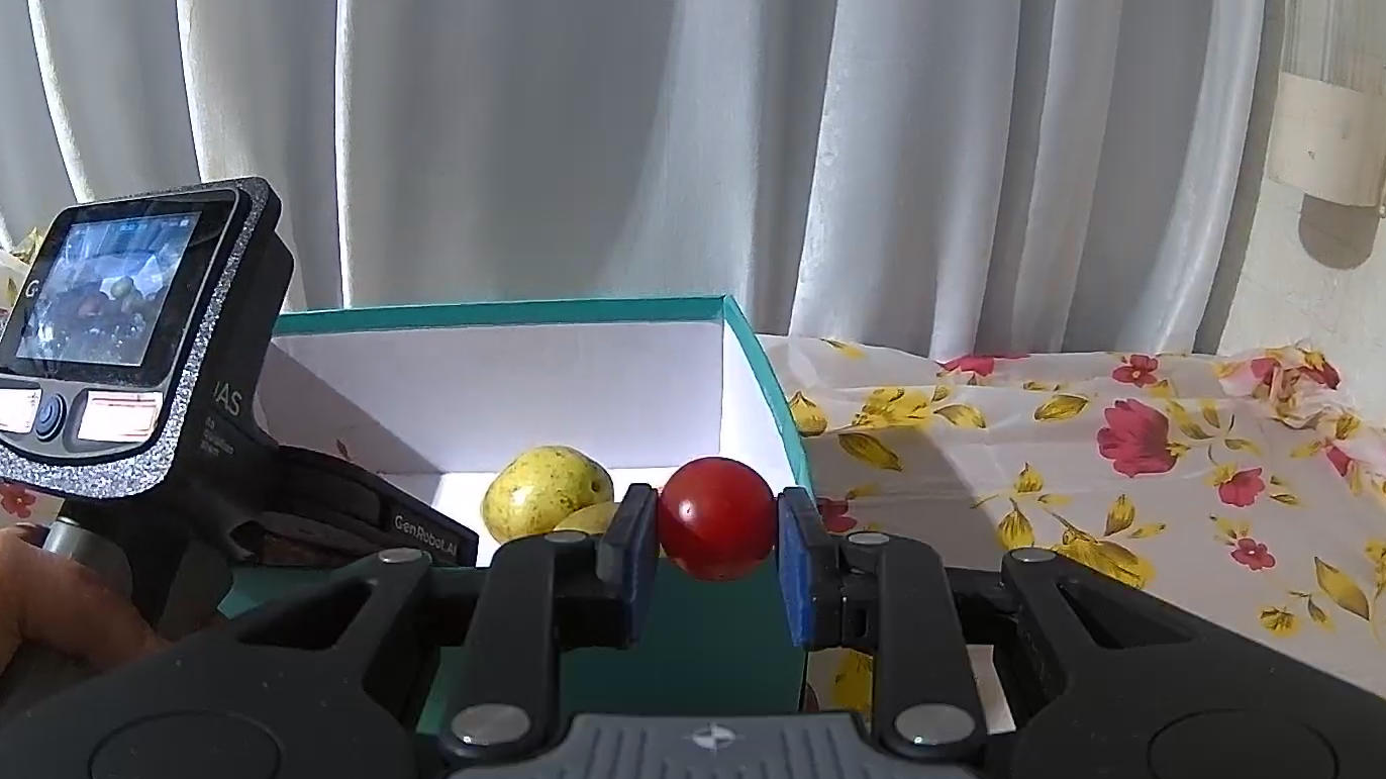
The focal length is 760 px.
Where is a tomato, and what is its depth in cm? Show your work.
Pixel: (716, 519)
Endpoints: (716, 457), (716, 580)
Size in pixels = 580 - 457 = 123 px
Physical size ≈ 2.3 cm
Distance = focal length · physical size / size in pixels = 760 · 2.3 / 123 = 14.2 cm
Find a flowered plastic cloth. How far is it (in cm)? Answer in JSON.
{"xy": [1159, 454], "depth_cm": 44.4}
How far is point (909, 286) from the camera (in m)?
0.564
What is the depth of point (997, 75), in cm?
48.5
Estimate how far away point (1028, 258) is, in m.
0.561
